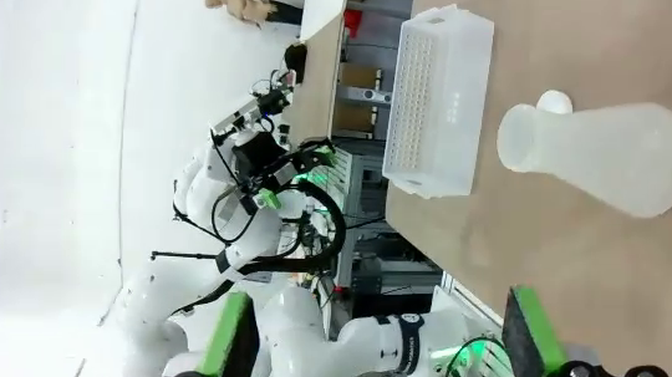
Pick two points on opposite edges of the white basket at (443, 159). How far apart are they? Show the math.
Real span ≈ 28.6 cm
Opposite edges: (425, 197), (451, 6)
Apparent span = √((451 − 425)² + (197 − 6)²) = 193 px
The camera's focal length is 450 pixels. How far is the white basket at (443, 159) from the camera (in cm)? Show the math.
Depth = focal length × real span ÷ apparent span = 450 × 28.6 ÷ 193 = 66.7 cm
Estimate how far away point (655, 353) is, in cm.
32.5
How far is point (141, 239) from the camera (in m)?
4.100
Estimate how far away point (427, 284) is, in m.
2.235
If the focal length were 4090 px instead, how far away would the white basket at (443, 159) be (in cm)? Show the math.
Depth = focal length × real span ÷ apparent span = 4090 × 28.6 ÷ 193 = 606.1 cm
